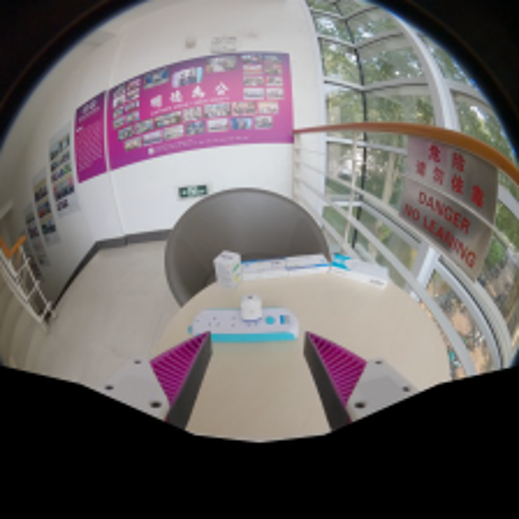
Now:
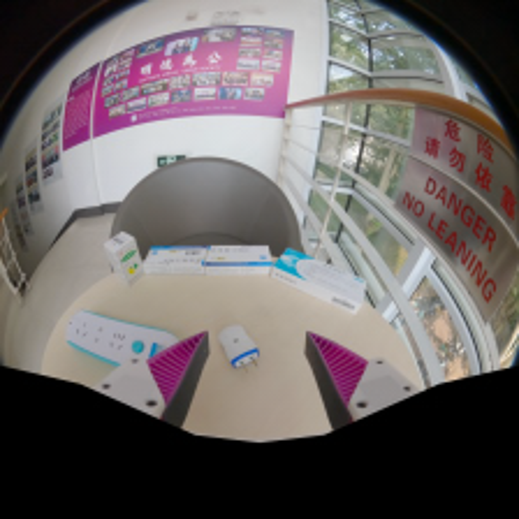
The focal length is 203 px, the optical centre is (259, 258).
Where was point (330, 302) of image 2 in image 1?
[368, 283]
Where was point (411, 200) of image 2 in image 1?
[409, 209]
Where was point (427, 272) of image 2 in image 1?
[436, 265]
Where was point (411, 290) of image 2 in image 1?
[425, 281]
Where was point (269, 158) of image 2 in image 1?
[284, 181]
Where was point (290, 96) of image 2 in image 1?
[296, 121]
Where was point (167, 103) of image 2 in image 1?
[183, 135]
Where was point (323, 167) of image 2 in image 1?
[332, 184]
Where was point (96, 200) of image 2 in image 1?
[119, 231]
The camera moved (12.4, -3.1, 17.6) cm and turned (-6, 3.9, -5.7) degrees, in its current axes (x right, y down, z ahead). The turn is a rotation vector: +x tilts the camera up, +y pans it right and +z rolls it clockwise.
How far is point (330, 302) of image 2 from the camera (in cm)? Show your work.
Match in image 1: (368, 283)
Lens distortion: too large to triangulate
Estimated depth ≈ 30.1 cm
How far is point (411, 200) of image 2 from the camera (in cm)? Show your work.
Match in image 1: (409, 209)
Lens distortion: too large to triangulate
Estimated depth ≈ 37.4 cm
